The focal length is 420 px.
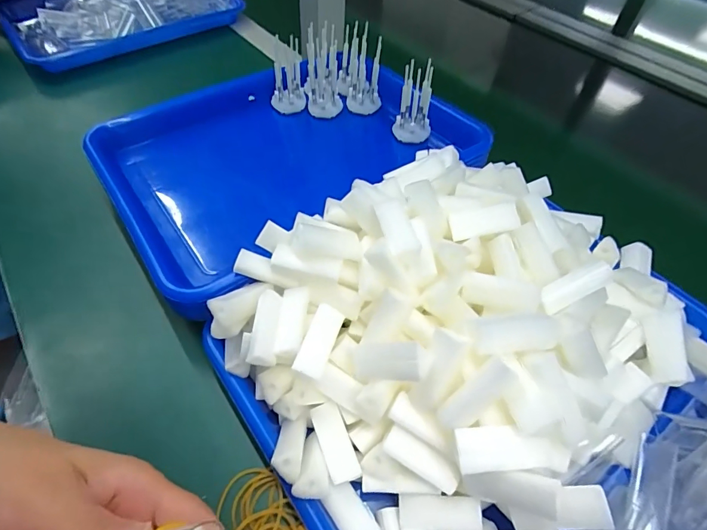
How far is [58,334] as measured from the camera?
334mm

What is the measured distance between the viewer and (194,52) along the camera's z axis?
621 mm

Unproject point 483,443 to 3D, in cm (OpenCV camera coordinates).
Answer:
(6.5, 8.9, 21.3)

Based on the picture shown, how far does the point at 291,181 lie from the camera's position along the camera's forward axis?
1.669 ft

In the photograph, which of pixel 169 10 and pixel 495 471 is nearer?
pixel 495 471

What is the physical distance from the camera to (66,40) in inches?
23.86

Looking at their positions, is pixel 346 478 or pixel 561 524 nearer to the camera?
pixel 561 524

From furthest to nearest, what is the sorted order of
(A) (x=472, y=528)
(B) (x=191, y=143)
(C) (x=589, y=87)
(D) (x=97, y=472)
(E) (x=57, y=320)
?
(C) (x=589, y=87) > (B) (x=191, y=143) > (E) (x=57, y=320) > (A) (x=472, y=528) > (D) (x=97, y=472)

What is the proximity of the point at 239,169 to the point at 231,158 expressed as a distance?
0.016 metres

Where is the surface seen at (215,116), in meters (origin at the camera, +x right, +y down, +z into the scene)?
(-0.150, -0.162, 0.448)

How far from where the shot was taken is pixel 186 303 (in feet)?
0.933

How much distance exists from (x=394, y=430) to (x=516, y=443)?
6.5 cm

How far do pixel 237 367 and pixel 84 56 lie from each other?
0.585 m

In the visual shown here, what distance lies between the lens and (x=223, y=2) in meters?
0.679

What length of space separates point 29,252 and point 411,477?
1.398 feet

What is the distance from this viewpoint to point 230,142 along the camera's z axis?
1.541ft

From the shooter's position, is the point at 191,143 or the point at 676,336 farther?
the point at 191,143

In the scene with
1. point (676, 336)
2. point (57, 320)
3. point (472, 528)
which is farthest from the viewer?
point (57, 320)

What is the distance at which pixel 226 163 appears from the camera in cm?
48.1

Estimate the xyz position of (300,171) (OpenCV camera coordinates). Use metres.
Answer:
(-0.065, -0.114, 0.505)

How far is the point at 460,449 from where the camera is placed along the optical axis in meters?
0.213

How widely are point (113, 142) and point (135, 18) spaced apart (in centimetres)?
37.3

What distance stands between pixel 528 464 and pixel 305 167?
39.0 centimetres
